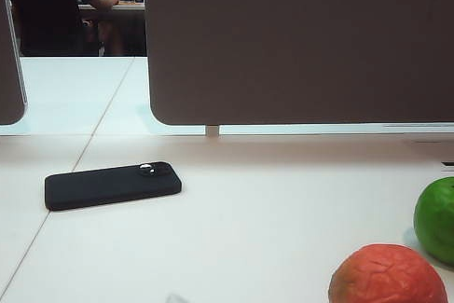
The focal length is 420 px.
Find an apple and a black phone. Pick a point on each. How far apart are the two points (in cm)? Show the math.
Apple: at (450, 219), depth ≈ 36.6 cm
Black phone: at (114, 185), depth ≈ 51.8 cm
Offset in the image plane ≈ 32.0 cm
Depth offset = 51.8 - 36.6 = 15.2 cm
Total distance = sqrt(offset in the image plane^2 + depth offset^2) = sqrt(32.0^2 + 15.2^2) = 35.4 cm
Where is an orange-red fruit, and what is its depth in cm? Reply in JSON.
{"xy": [390, 300], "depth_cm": 26.7}
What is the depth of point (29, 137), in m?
0.703
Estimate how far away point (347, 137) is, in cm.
70.0
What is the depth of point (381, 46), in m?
0.637
